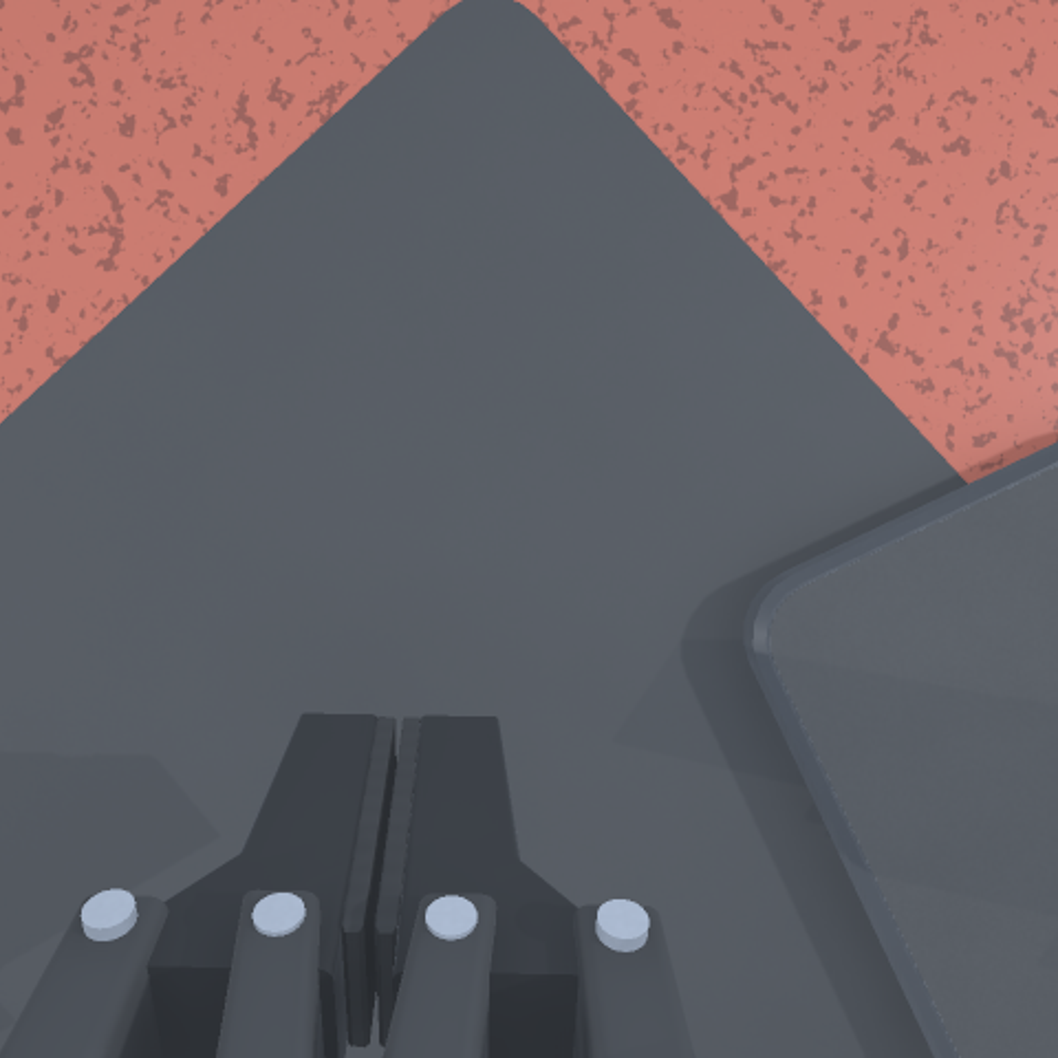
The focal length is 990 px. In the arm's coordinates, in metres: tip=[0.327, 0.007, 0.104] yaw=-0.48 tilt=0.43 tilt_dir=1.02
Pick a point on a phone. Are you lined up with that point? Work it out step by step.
Phone: at (1006, 743)
Where the gripper would land: (412, 719)
Offset right in the picture ~ 0.089 m
Offset up in the picture ~ -0.001 m
Picture right, in the arm's axes = (cos(yaw), sin(yaw)) = (cos(-0.48), sin(-0.48)) = (0.887, -0.462)
Picture up, in the arm's axes = (-sin(yaw), cos(yaw)) = (0.462, 0.887)
Move = offset right * picture right + offset up * picture up = 0.089 * (0.887, -0.462) + (-0.001) * (0.462, 0.887) = (0.078, -0.042) m
New position = tip + move = (0.327, 0.007) + (0.078, -0.042) = (0.405, -0.035) m
Length of the move = sqrt(0.078**2 + (-0.042)**2) = 0.089 m
Lined up (within 0.02 m)? 0.089 >= 0.02, so no
